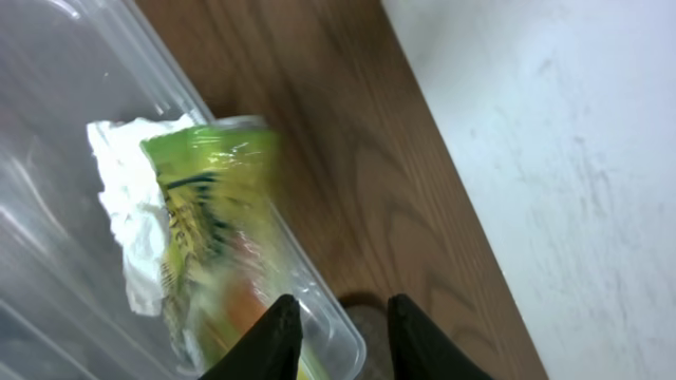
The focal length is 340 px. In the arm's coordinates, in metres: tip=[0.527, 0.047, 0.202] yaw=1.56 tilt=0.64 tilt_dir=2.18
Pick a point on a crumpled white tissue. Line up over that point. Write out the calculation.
Crumpled white tissue: pixel (121, 201)
Spot straight below the gripper: (202, 209)
Offset right in the image ≈ -0.054 m
Offset up in the image ≈ 0.012 m
Image right, in the arm's axes = (cos(yaw), sin(yaw)) = (cos(1.56), sin(1.56)) = (0.011, 1.000)
Image up, in the arm's axes = (-sin(yaw), cos(yaw)) = (-1.000, 0.011)
Move = offset right × image right + offset up × image up = -0.054 × (0.011, 1.000) + 0.012 × (-1.000, 0.011) = (-0.013, -0.054) m
Target = tip + move = (0.527, 0.047) + (-0.013, -0.054) = (0.514, -0.007) m
Distance to move = √((-0.013)² + (-0.054)²) = 0.056 m
Lined up before moving (within 0.02 m)? 0.056 ≥ 0.02, so no
